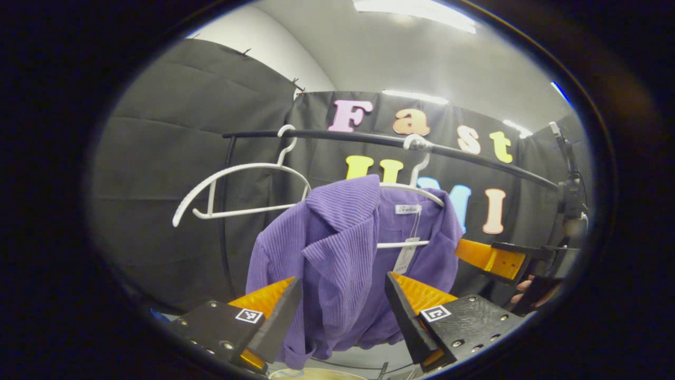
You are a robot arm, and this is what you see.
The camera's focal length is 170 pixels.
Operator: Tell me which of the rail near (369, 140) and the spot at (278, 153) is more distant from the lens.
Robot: The spot at (278, 153)
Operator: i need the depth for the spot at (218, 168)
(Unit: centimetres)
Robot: 74.9 centimetres
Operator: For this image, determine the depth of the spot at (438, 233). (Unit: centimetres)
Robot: 25.6 centimetres
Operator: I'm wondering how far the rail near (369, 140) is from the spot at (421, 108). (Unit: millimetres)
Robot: 1013 millimetres
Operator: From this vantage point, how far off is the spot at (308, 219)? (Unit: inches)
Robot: 7.3 inches
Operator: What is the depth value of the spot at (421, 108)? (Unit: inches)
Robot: 37.0 inches
